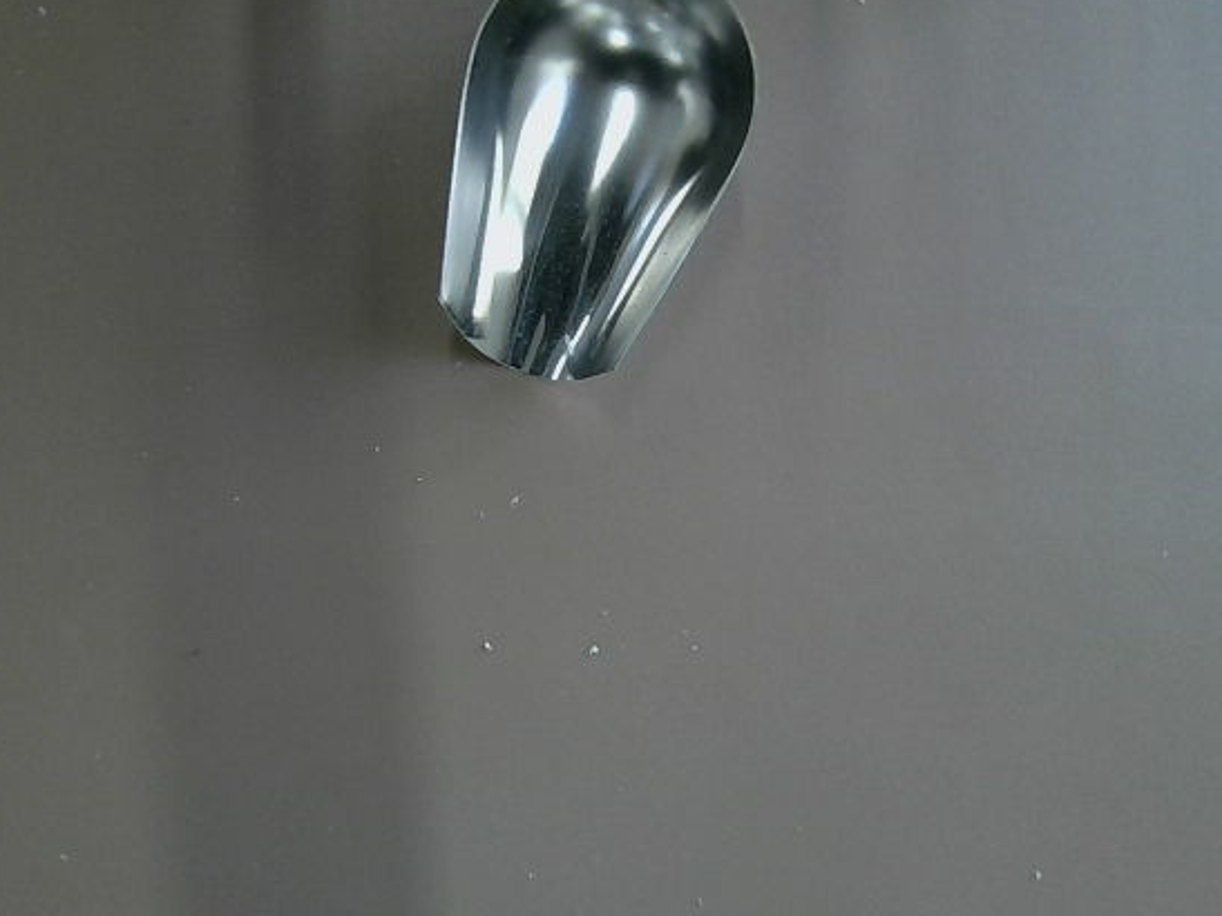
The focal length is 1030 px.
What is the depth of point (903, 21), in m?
0.388
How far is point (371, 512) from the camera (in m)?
0.381
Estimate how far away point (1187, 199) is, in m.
0.394
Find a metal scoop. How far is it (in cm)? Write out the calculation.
Pixel: (595, 184)
Edge pixels: (459, 124), (735, 162)
Apparent size = √((735 - 459)² + (162 - 124)²) = 279 px
Real size ≈ 9.4 cm
Distance = focal length × real size / apparent size = 1030 × 9.4 / 279 = 34.7 cm
